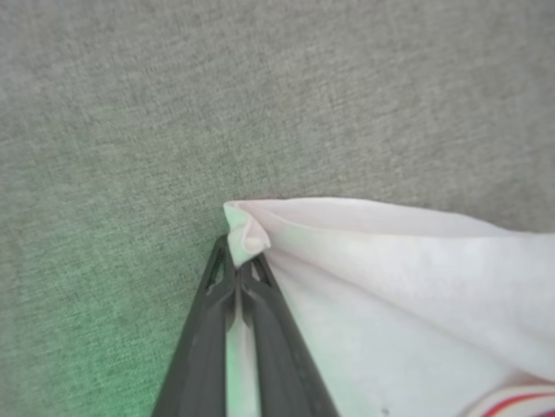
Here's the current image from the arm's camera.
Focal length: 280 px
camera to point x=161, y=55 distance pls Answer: Roughly 8.6 centimetres.
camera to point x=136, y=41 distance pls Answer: Roughly 8.5 centimetres.
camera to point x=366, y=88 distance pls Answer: Roughly 9.7 centimetres.
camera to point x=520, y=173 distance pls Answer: Roughly 10.8 centimetres.
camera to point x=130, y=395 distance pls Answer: Roughly 10.2 centimetres.
